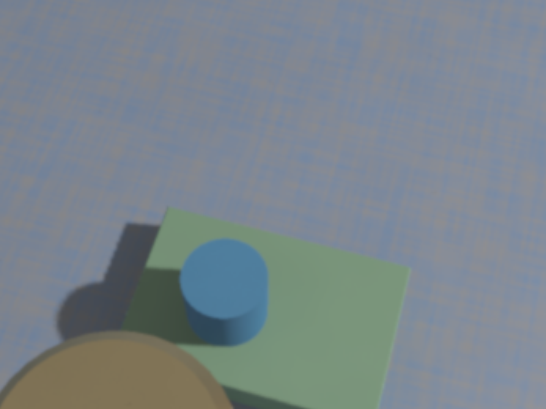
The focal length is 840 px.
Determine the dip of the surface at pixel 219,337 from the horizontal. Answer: roughly 90 deg
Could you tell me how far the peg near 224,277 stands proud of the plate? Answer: roughly 2.9 cm
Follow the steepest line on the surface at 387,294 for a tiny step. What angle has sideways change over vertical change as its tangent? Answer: roughly 90 deg
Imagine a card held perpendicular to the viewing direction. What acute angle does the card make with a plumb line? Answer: roughly 60 deg
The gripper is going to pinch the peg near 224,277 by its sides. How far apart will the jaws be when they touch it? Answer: roughly 3.2 cm
